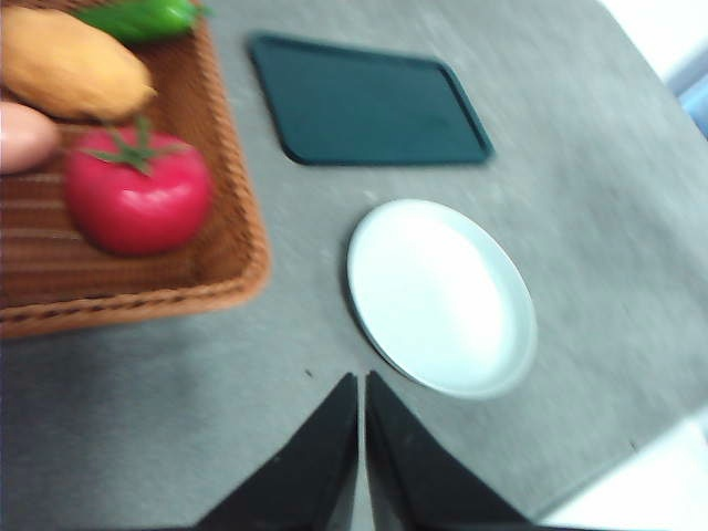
Which is the more distant of the spot at pixel <434, 35> and the basket at <227, 282>? Answer: the spot at pixel <434, 35>
need distance the spot at pixel <168, 288> to the spot at pixel <608, 316> Answer: about 44.9 centimetres
Tell me how far it is between the spot at pixel <605, 434> and the basket at <227, 282>. Answer: about 37.0 centimetres
distance camera the spot at pixel <608, 316> Answer: about 54.5 centimetres
The spot at pixel <106, 214> — depth? Answer: about 28.0 centimetres
